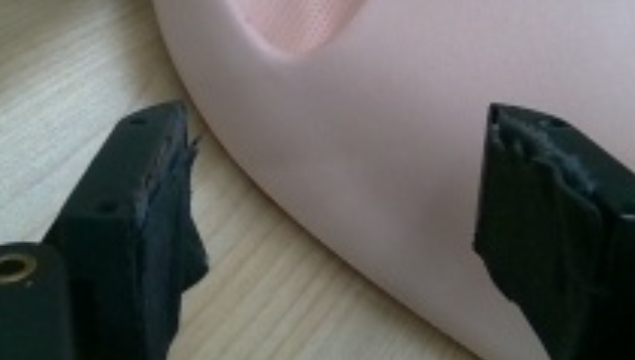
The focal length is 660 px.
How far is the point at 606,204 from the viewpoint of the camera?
0.255ft

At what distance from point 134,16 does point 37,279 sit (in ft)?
0.39

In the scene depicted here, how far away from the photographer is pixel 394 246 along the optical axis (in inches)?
6.15

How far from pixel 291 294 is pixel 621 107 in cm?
8.7

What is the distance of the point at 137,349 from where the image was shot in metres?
0.08

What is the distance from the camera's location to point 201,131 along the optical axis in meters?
0.17

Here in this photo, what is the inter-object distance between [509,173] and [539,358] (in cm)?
8.9

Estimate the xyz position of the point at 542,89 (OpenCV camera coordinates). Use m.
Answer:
(0.045, -0.018, 0.135)

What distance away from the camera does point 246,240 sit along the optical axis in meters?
0.17

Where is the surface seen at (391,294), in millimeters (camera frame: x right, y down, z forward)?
(18, 29, 171)

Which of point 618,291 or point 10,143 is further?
point 10,143

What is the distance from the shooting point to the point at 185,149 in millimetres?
102

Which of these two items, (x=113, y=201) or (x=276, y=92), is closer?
(x=113, y=201)

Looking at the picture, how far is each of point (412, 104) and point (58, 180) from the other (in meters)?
0.08

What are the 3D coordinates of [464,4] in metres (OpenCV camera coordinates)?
(0.032, -0.038, 0.144)

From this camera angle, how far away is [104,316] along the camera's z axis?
0.252 ft

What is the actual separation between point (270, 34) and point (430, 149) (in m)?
0.05

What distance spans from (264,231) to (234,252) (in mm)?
10

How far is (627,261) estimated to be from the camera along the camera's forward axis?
0.08 metres

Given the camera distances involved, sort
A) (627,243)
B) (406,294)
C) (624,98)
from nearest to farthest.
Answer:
1. (627,243)
2. (624,98)
3. (406,294)

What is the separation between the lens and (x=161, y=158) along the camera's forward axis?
0.290 ft

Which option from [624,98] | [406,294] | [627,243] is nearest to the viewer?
[627,243]
